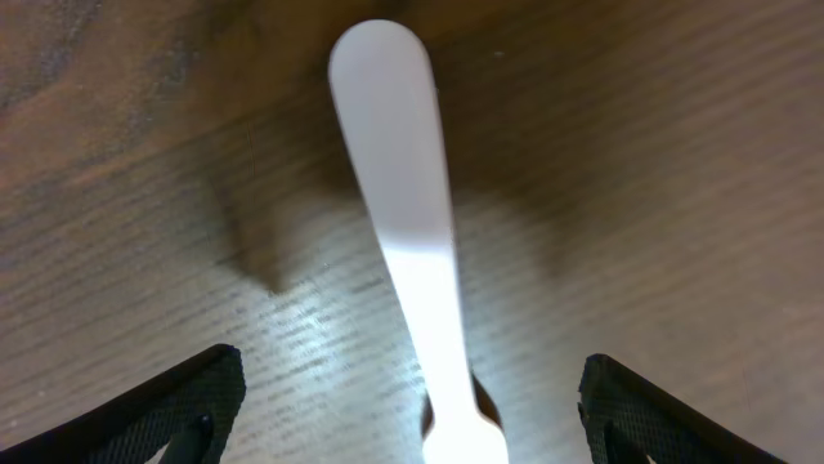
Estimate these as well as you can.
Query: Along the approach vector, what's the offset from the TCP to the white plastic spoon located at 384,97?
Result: roughly 28 millimetres
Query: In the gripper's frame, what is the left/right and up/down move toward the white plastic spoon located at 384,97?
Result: left by 6 millimetres, then up by 59 millimetres
